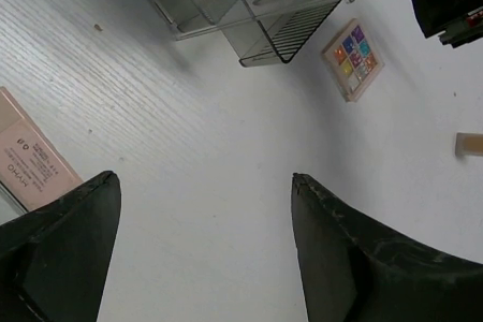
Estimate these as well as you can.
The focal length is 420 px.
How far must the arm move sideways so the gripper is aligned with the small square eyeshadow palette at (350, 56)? 15.3 cm to the right
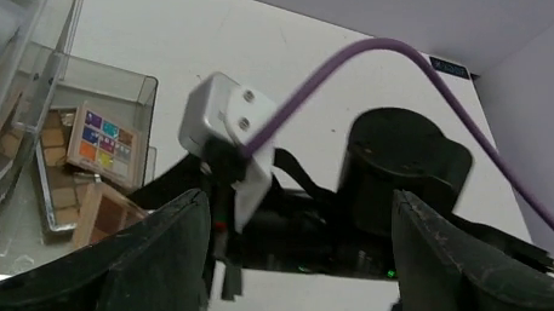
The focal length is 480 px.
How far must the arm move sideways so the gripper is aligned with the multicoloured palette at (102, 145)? 20.6 cm to the left
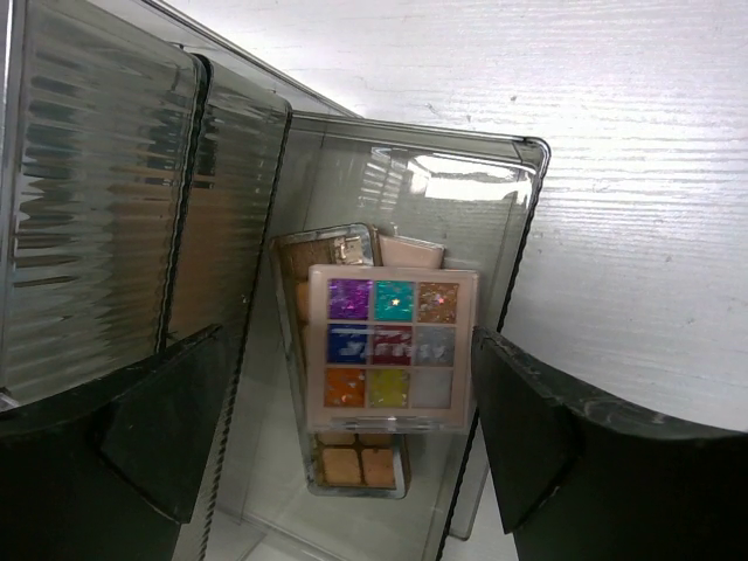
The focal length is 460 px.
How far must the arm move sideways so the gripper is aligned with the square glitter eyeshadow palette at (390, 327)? 1.5 cm to the right
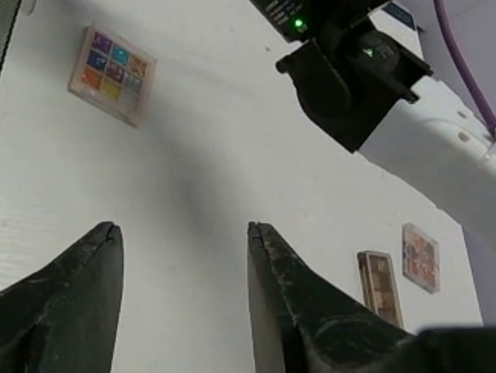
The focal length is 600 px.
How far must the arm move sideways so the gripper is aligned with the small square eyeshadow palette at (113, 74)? 7.7 cm to the left
